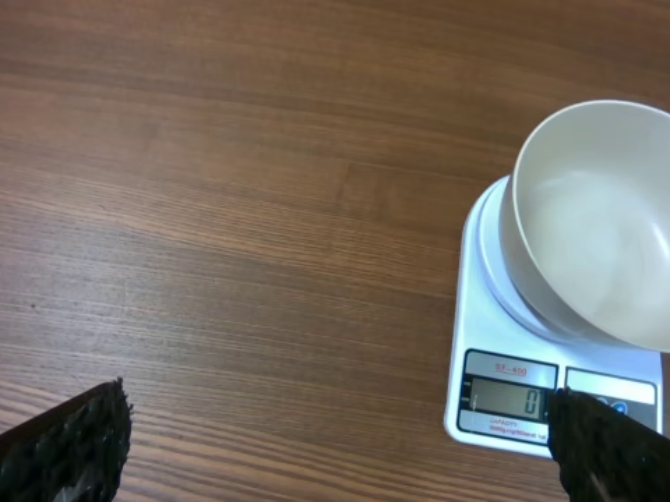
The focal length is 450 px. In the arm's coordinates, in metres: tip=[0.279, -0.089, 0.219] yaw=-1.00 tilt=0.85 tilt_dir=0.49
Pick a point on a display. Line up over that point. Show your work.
Display: pixel (499, 398)
Where the gripper would land: (317, 430)
Gap right in the picture ≈ 0.123 m
Gap up in the picture ≈ 0.021 m
Picture right, in the arm's axes = (cos(yaw), sin(yaw)) = (cos(-1.00), sin(-1.00)) = (0.540, -0.841)
Picture up, in the arm's axes = (-sin(yaw), cos(yaw)) = (0.841, 0.540)
Move = gap right · picture right + gap up · picture up = 0.123 · (0.540, -0.841) + 0.021 · (0.841, 0.540) = (0.084, -0.092) m
Target = tip + move = (0.279, -0.089) + (0.084, -0.092) = (0.363, -0.181) m
Distance to move = √(0.084² + (-0.092)²) = 0.125 m
Lined up before moving (within 0.02 m)? 0.125 ≥ 0.02, so no
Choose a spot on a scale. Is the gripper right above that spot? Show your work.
Scale: pixel (518, 360)
Where the gripper would land: (317, 430)
Gap right in the picture ≈ 0.138 m
Gap up in the picture ≈ 0.046 m
Picture right, in the arm's axes = (cos(yaw), sin(yaw)) = (cos(-1.00), sin(-1.00)) = (0.540, -0.841)
Picture up, in the arm's axes = (-sin(yaw), cos(yaw)) = (0.841, 0.540)
Move = gap right · picture right + gap up · picture up = 0.138 · (0.540, -0.841) + 0.046 · (0.841, 0.540) = (0.113, -0.091) m
Target = tip + move = (0.279, -0.089) + (0.113, -0.091) = (0.392, -0.180) m
Distance to move = √(0.113² + (-0.091)²) = 0.145 m
Lined up (within 0.02 m)? 0.145 ≥ 0.02, so no
